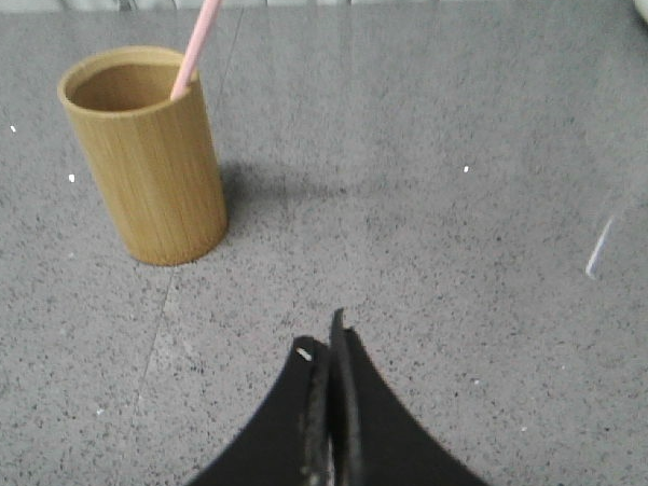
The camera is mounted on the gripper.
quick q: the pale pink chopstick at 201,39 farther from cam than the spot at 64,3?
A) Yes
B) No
B
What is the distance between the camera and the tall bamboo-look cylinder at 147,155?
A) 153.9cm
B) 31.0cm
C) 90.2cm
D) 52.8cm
B
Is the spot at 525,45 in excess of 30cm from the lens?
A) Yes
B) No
A
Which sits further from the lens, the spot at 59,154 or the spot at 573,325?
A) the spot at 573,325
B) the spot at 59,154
B
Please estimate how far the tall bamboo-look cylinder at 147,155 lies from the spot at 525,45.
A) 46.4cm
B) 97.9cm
A
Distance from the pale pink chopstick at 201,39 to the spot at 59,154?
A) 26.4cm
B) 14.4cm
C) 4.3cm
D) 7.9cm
A
